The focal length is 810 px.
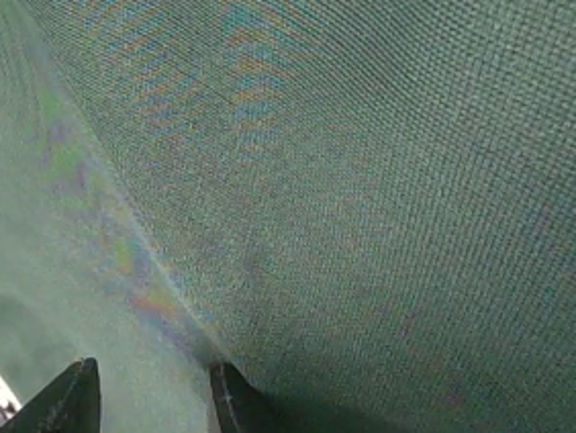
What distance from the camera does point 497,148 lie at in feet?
0.262

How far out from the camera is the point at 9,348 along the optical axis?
0.238 m

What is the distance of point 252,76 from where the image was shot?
10.0cm

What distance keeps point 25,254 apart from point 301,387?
9.0 cm

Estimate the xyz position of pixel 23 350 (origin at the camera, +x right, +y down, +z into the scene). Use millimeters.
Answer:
(-78, 39, 229)

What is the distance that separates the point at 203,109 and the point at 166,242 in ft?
0.107

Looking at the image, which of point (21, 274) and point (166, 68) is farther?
point (21, 274)

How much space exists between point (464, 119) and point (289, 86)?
0.076 feet

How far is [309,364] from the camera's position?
4.82 inches

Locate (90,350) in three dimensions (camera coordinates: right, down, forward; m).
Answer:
(-0.048, 0.032, 0.189)

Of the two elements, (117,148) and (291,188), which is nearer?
(291,188)

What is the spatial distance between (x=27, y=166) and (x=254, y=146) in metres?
0.071

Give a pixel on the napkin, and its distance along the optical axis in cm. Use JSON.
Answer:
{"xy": [432, 105], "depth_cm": 8.3}

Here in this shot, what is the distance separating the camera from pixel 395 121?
8.8 cm

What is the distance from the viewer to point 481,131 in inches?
3.17

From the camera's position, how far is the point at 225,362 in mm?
143

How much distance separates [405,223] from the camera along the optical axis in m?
0.094

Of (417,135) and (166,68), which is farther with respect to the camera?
(166,68)
